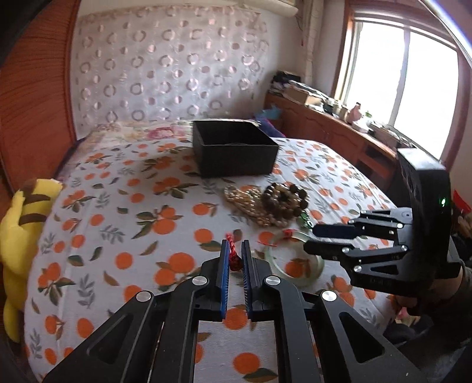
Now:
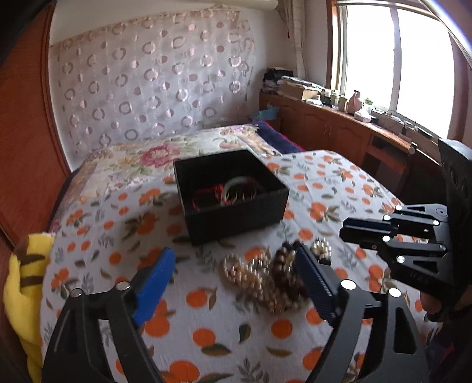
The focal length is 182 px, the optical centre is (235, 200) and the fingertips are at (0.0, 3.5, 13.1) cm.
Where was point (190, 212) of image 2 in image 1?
[207, 145]
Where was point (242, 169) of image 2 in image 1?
[244, 137]
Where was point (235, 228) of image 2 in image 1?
[236, 171]
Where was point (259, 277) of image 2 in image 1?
[252, 199]
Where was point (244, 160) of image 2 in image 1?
[247, 129]
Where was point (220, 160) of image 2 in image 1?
[230, 125]
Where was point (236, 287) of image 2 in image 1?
[233, 206]
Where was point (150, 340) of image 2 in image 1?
[156, 236]
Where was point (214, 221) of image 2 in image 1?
[222, 157]
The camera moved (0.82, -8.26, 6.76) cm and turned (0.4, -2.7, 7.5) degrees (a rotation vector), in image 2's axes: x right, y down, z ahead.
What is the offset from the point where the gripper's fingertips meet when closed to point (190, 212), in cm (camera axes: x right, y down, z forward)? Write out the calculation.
In image 1: (207, 145)
Lens distortion: small
With the camera's turn undone = (207, 145) rotated by (-0.4, 2.7, -7.5) degrees = (209, 150)
Shift in y = 150 - 212 = -62 px
Pixels from centre = 150 - 200 = -50 px
Depth = (focal length × move down - pixels from centre × move ahead) / shift = (182 × (-8.26) - (-50) × 6.76) / (-62) = (-1503.32 - (-338)) / (-62) = -1165.32 / (-62) = 18.8 cm
Right of the camera ≈ -4.8 cm
Down from the camera ≈ 1.3 cm
From the fingertips = (right, down, depth) - fingertips = (-4.8, 1.3, 18.8) - (0.0, 3.5, 13.1) = (-4.8, -2.2, 5.7) cm
Between the fingers? no
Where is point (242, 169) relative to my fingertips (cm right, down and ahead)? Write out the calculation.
In image 1: (244, 137)
Lens distortion: too large to triangulate
Depth by eye ≈ 30.9 cm
Right of the camera = (x - centre x) × depth / focal length = (242 - 235) × 30.9 / 182 = 1.2 cm
Down from the camera = (y - centre y) × depth / focal length = (169 - 200) × 30.9 / 182 = -5.3 cm
From the fingertips = (right, down, depth) - fingertips = (1.2, -5.3, 30.9) - (0.0, 3.5, 13.1) = (1.2, -8.8, 17.8) cm
Between the fingers? no
